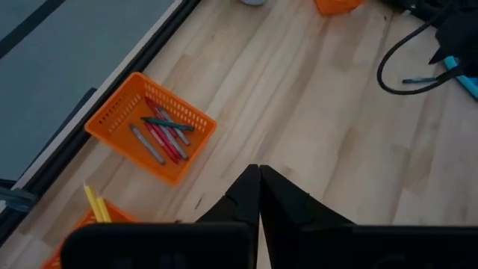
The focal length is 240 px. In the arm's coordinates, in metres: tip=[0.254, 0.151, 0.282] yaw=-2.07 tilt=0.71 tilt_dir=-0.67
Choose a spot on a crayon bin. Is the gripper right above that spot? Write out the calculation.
Crayon bin: at (125, 107)
Spot straight below the gripper: (221, 212)
Gap right in the picture ≈ -0.160 m
Gap up in the picture ≈ 0.159 m
Picture right, in the arm's axes = (cos(yaw), sin(yaw)) = (cos(-2.07), sin(-2.07)) = (-0.479, -0.878)
Picture up, in the arm's axes = (-sin(yaw), cos(yaw)) = (0.878, -0.479)
Move = gap right * picture right + gap up * picture up = -0.160 * (-0.479, -0.878) + 0.159 * (0.878, -0.479) = (0.216, 0.064) m
Target = tip + move = (0.254, 0.151) + (0.216, 0.064) = (0.470, 0.215) m
Distance to move = sqrt(0.216^2 + 0.064^2) = 0.225 m
Lined up (within 0.02 m)? 0.225 >= 0.02, so no
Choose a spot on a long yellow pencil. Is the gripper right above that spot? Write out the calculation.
Long yellow pencil: at (88, 190)
Spot straight below the gripper: (221, 212)
Gap right in the picture ≈ -0.170 m
Gap up in the picture ≈ 0.023 m
Picture right, in the arm's axes = (cos(yaw), sin(yaw)) = (cos(-2.07), sin(-2.07)) = (-0.479, -0.878)
Picture up, in the arm's axes = (-sin(yaw), cos(yaw)) = (0.878, -0.479)
Move = gap right * picture right + gap up * picture up = -0.170 * (-0.479, -0.878) + 0.023 * (0.878, -0.479) = (0.102, 0.138) m
Target = tip + move = (0.254, 0.151) + (0.102, 0.138) = (0.356, 0.289) m
Distance to move = sqrt(0.102^2 + 0.138^2) = 0.172 m
Lined up (within 0.02 m)? 0.172 >= 0.02, so no
